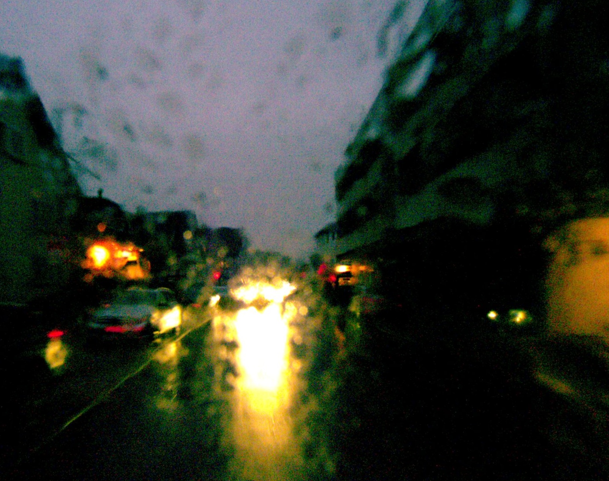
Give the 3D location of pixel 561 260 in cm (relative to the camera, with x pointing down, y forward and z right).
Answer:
(58, 1125, 628)

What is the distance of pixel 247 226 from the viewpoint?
72.2 metres

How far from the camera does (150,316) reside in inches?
373

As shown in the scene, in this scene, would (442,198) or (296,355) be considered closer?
(296,355)

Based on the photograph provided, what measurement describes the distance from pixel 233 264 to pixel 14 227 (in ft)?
172

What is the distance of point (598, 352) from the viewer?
9998 millimetres

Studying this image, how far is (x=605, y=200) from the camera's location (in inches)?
343

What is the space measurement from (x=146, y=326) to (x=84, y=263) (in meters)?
13.6

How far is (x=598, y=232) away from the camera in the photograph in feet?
37.2

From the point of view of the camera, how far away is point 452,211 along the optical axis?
12.6 m

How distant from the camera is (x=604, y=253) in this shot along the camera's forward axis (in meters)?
11.2

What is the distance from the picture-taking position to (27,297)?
1440 centimetres

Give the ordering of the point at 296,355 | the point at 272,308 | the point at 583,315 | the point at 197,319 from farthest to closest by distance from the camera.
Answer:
the point at 272,308 > the point at 197,319 > the point at 583,315 > the point at 296,355

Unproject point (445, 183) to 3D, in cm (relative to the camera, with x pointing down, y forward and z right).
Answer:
(-165, 1327, 410)

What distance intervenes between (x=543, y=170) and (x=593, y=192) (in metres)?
0.99

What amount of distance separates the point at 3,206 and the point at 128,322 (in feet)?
30.2

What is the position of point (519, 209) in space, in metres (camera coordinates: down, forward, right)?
(-0.59, 9.53, 4.43)

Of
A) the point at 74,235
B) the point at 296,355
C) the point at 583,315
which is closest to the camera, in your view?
the point at 296,355

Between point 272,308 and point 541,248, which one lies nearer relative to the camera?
point 541,248

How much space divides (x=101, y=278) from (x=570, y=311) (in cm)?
1763

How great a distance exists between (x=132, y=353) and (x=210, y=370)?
278 centimetres

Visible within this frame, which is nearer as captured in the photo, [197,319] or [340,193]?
[197,319]

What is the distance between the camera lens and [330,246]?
6296 centimetres
